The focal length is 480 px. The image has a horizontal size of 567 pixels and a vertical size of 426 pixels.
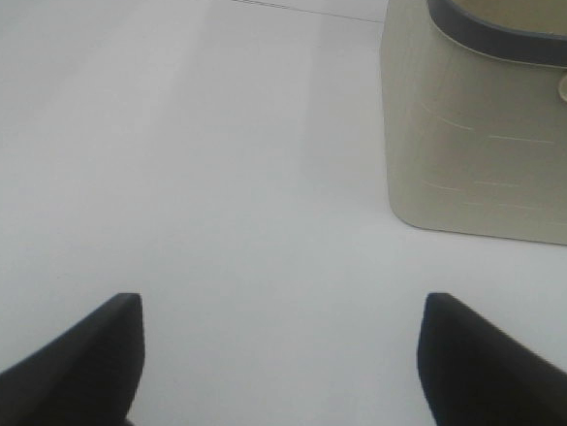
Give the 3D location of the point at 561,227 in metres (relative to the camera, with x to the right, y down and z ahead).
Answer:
(0.238, 0.012, 0.421)

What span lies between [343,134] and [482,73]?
0.730ft

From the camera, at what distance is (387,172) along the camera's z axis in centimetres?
48.4

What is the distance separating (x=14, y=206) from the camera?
43.6 cm

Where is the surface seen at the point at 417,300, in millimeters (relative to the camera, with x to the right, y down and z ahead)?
(110, 71, 401)

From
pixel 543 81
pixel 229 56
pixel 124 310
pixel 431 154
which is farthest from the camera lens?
pixel 229 56

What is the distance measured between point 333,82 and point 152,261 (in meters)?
0.31

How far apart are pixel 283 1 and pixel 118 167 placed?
0.37 m

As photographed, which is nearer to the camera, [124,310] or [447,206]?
[124,310]

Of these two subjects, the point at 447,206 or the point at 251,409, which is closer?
the point at 251,409

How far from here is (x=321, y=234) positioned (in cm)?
43.7

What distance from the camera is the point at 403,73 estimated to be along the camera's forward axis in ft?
1.39

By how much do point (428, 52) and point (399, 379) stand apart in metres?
0.23

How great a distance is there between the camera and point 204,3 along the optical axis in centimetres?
66.5

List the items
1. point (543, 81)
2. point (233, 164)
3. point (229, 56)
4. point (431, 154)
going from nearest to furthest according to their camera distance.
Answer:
point (543, 81)
point (431, 154)
point (233, 164)
point (229, 56)

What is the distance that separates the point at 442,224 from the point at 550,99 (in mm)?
151

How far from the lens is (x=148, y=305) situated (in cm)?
38.4

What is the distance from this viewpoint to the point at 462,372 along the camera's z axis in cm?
9.9

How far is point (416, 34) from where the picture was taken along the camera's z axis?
1.236ft

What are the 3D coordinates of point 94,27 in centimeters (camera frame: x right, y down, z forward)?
(-24.0, -23.5, 61.4)

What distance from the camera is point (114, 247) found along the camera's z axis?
415 millimetres

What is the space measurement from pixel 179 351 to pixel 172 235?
0.350 ft

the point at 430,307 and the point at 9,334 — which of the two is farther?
the point at 9,334
